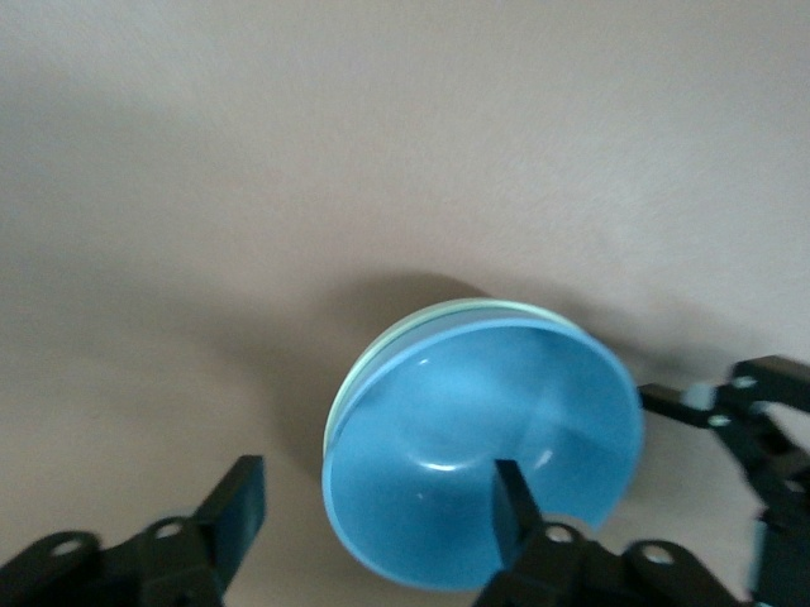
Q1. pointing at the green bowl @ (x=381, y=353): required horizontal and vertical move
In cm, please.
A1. 0.1 cm right and 4.6 cm up should do it.

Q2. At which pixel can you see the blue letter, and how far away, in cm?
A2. I can't find the blue letter in this picture.

